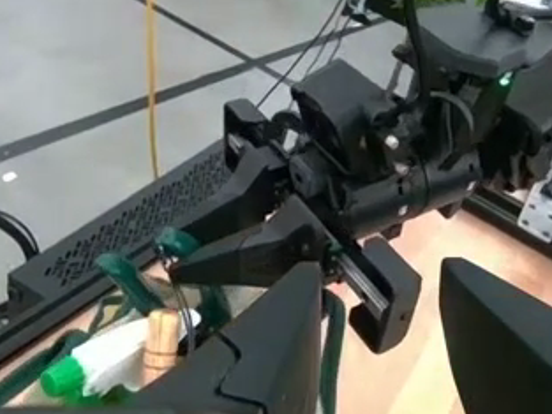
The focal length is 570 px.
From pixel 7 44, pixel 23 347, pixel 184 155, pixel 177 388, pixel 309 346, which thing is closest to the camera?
pixel 177 388

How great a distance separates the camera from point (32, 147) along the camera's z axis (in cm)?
201.6

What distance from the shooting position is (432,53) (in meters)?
0.29

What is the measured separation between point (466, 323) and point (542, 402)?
0.03 meters

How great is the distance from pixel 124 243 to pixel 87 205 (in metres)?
0.97

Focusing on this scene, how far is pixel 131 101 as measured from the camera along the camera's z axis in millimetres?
2401

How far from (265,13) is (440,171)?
3577mm

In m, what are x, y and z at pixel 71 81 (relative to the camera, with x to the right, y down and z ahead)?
(-0.837, -0.520, 2.406)

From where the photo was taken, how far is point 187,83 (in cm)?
266.7

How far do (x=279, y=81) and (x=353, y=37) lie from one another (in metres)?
0.98

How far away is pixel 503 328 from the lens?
75 millimetres

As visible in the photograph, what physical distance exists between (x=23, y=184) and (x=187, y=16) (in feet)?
5.74

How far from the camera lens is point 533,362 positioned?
0.07 meters

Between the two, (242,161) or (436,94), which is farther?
(242,161)

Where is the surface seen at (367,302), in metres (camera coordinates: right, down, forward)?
(0.046, 0.047, 0.282)

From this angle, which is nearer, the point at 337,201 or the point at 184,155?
the point at 337,201

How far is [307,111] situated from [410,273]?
0.10m

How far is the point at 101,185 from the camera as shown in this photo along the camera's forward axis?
6.399ft

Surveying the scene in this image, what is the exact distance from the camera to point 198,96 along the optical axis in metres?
2.61

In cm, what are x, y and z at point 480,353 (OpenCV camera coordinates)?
(3.1, 2.2, 8.4)

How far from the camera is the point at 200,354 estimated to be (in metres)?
0.07

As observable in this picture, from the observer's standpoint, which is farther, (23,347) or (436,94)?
(23,347)

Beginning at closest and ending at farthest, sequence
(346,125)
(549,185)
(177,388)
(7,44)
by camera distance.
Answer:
(177,388) → (346,125) → (549,185) → (7,44)
